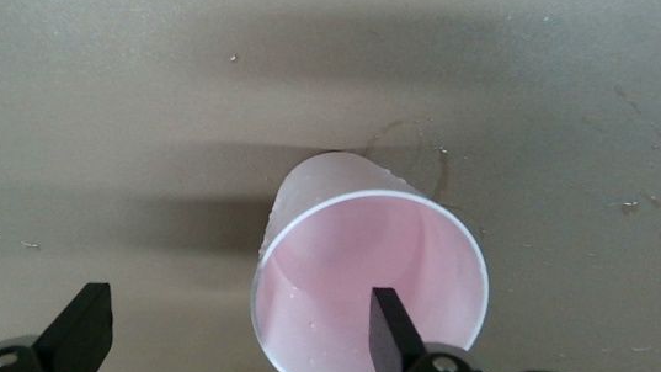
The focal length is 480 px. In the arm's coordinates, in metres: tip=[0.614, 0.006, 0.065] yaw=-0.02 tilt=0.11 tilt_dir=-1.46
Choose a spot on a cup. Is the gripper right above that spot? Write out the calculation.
Cup: at (353, 229)
Going straight down, the gripper lands at: (247, 233)
Error right in the picture ~ 0.052 m
Error up in the picture ~ 0.002 m
Picture right, in the arm's axes = (cos(yaw), sin(yaw)) = (cos(-0.02), sin(-0.02)) = (1.000, -0.020)
Picture up, in the arm's axes = (-sin(yaw), cos(yaw)) = (0.020, 1.000)
Move = error right * picture right + error up * picture up = 0.052 * (1.000, -0.020) + 0.002 * (0.020, 1.000) = (0.052, 0.001) m
New position = tip + move = (0.614, 0.006) + (0.052, 0.001) = (0.666, 0.007) m
Length of the move = sqrt(0.052**2 + 0.001**2) = 0.052 m
Lined up (within 0.02 m)? 0.052 >= 0.02, so no
